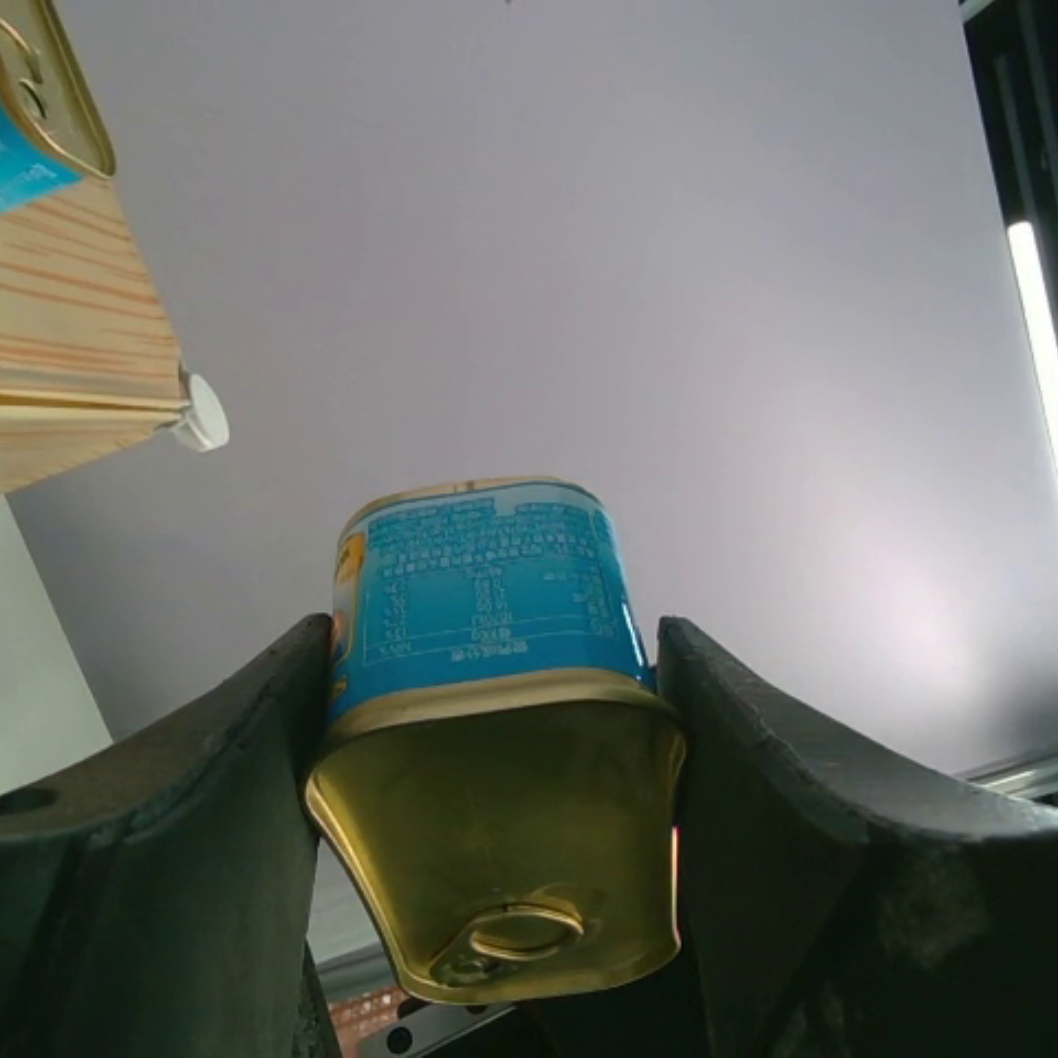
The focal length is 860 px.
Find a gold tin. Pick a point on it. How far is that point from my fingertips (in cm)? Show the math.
Where the fingertips would meet: pixel (498, 637), depth ≈ 14.9 cm
Gold tin: pixel (492, 794), depth ≈ 12.4 cm
Ahead = object depth - fingertip depth = 12.4 - 14.9 = -2.5 cm
Right of the fingertips ≈ -0.1 cm
Down from the fingertips ≈ 2.0 cm
Total distance = √(ahead² + right² + down²) = √((-2.5)² + (-0.1)² + 2.0²) = 3.2 cm
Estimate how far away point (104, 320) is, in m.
0.340
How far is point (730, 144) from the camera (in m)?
0.766
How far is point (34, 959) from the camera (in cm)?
5.5
